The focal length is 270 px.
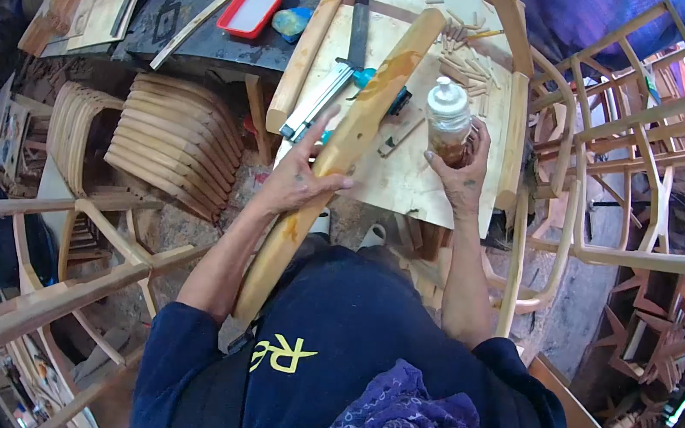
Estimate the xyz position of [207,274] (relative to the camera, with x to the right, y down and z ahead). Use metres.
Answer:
(-0.191, 0.087, 0.336)

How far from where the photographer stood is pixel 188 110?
83.3cm

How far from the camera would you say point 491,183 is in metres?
0.540

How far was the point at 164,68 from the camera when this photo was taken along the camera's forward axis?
2.534 feet

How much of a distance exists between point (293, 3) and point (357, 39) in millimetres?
220

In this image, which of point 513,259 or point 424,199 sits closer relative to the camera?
point 424,199

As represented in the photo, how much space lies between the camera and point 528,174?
802mm

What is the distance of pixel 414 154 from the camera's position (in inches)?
20.79

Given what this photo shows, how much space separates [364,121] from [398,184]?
0.607 feet

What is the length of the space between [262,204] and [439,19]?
45.3 cm

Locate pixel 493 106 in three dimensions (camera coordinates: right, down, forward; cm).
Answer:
(36.4, -25.7, 52.5)

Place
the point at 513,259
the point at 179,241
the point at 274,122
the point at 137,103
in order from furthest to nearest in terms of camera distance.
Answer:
the point at 179,241, the point at 137,103, the point at 513,259, the point at 274,122

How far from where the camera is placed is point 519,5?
1.545ft

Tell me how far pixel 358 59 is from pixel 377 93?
20.0 cm

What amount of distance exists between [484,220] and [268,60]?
61.7cm

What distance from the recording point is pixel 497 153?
0.532 metres

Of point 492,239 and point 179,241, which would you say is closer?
point 492,239

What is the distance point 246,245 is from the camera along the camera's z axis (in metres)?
0.357

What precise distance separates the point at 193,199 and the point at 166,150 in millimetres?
240

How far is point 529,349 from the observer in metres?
1.395

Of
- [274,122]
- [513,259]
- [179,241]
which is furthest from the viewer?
[179,241]

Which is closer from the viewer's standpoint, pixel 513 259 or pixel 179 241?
pixel 513 259

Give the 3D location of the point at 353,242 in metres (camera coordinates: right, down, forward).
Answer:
(0.056, 0.147, 1.348)
